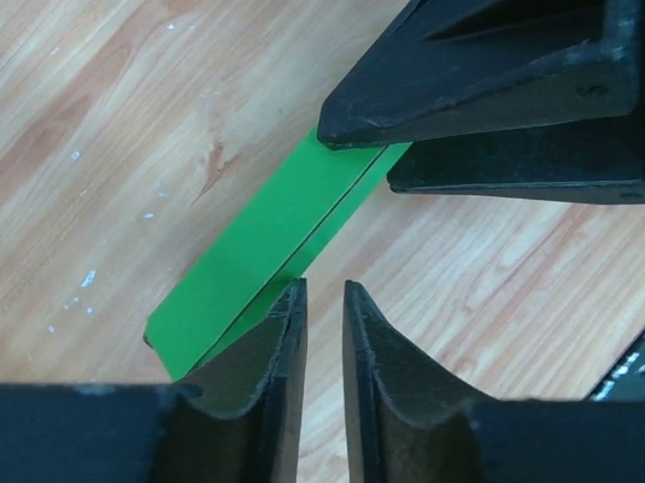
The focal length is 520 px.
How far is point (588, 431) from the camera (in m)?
0.03
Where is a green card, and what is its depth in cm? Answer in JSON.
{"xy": [324, 180], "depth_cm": 14.3}
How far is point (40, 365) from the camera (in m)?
0.23
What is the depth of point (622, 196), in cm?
14.8
